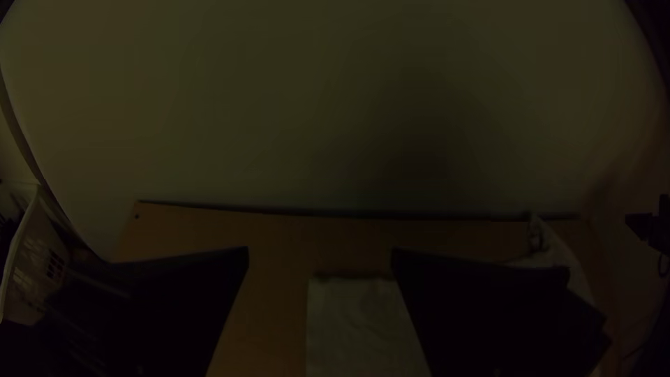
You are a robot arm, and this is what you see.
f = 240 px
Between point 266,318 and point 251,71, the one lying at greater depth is point 266,318.
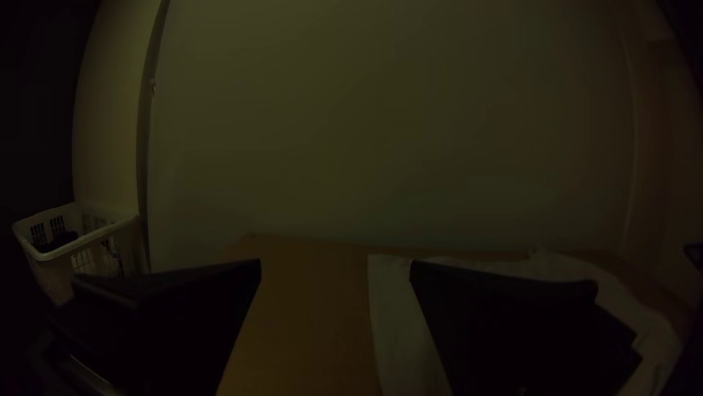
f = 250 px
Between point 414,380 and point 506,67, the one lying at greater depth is point 506,67.
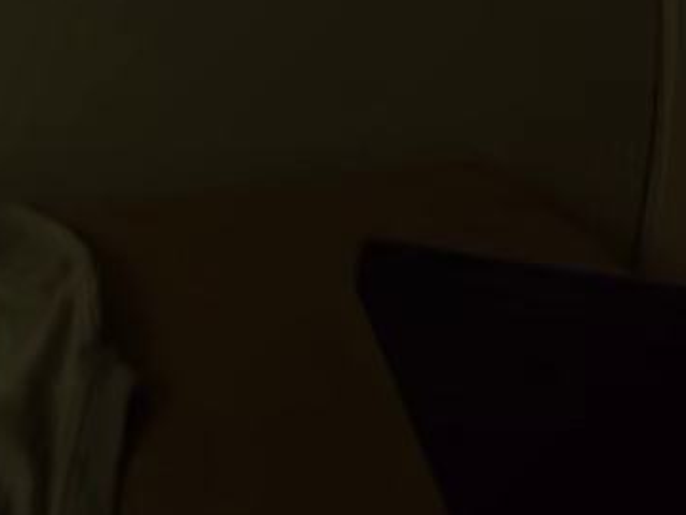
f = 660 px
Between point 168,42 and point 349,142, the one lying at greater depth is point 349,142.
